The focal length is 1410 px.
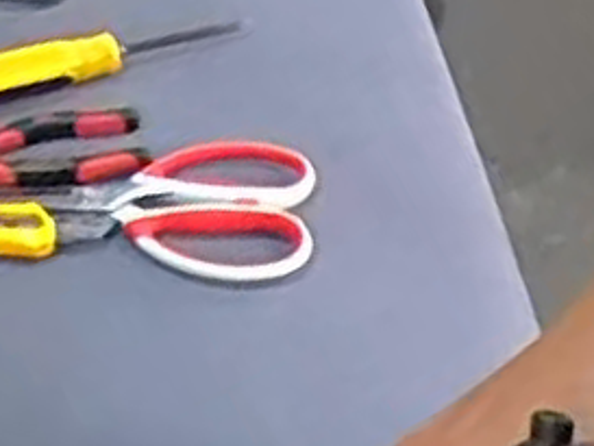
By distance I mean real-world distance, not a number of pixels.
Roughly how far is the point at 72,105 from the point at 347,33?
0.599 feet

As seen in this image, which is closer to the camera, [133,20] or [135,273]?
[135,273]

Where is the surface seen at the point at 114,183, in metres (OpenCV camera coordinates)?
(-0.097, -0.021, 0.746)

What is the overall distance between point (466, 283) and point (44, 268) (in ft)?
0.688

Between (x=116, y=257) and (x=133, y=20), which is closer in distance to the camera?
(x=116, y=257)

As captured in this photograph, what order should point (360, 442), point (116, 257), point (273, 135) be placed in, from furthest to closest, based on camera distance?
point (273, 135) > point (116, 257) > point (360, 442)

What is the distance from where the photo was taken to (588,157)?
1987 mm

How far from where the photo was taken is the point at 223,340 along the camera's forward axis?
68.4 centimetres

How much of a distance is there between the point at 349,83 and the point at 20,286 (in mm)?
245

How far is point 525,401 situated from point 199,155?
0.489 m

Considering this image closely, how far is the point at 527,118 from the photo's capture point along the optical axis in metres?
2.026

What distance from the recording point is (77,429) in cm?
64.2

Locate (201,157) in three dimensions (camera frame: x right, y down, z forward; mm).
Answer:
(-52, -35, 766)

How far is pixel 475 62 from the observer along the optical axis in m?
2.185

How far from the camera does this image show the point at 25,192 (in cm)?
73.9

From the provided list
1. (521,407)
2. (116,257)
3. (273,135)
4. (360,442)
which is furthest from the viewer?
(273,135)

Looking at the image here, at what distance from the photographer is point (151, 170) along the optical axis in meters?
0.756

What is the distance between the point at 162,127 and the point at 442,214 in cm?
16.3

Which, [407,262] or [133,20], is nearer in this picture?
[407,262]

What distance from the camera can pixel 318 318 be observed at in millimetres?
694

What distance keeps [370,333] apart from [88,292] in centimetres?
14.0

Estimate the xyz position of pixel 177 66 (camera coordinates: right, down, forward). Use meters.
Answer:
(-0.071, -0.093, 0.832)

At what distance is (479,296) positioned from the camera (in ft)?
2.295
